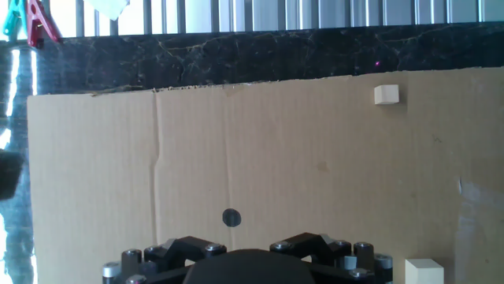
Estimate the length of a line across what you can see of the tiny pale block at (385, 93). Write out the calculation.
Actual size ≈ 2.5 cm
Endpoints: (374, 95), (397, 93)
Size in pixels = √((397 - 374)² + (95 - 93)²) = 23 px
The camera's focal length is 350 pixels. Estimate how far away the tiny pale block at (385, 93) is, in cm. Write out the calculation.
Distance = focal length · actual size / size in pixels = 350 · 2.5 / 23 = 38.0 cm
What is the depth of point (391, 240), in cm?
41.9
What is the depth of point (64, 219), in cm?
40.9
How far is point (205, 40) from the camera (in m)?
0.422
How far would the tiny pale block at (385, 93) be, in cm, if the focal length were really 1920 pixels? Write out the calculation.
Distance = focal length · actual size / size in pixels = 1920 · 2.5 / 23 = 208.7 cm
